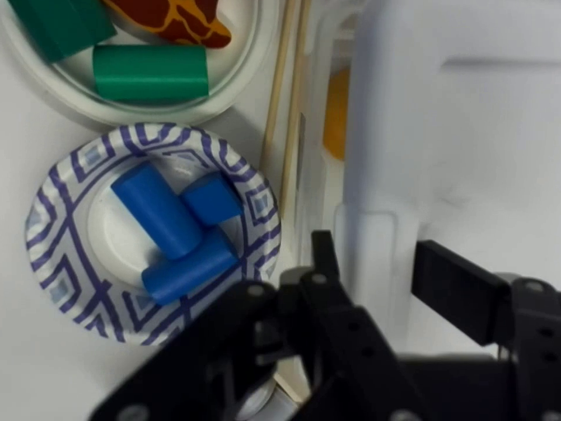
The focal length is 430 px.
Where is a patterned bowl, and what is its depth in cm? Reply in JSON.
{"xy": [90, 247], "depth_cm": 28.2}
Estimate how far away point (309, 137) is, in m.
0.291
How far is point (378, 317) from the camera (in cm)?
16.0
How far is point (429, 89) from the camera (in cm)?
14.0
